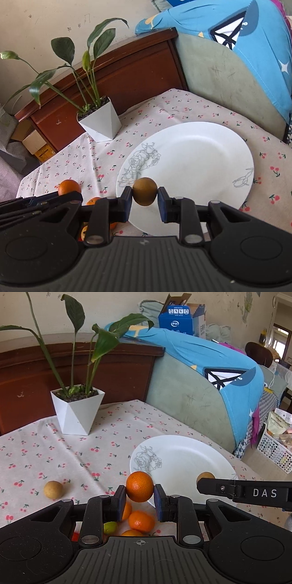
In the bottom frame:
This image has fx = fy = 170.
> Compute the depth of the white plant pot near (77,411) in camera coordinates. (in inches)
11.7 inches
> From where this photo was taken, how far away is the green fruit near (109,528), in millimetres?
179 millimetres
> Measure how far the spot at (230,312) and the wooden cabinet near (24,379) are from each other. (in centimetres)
181.3 centimetres
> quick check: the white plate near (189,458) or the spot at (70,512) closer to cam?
the spot at (70,512)
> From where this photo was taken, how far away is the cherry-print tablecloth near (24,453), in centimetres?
26.2 centimetres
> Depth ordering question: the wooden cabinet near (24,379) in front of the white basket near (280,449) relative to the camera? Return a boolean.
true
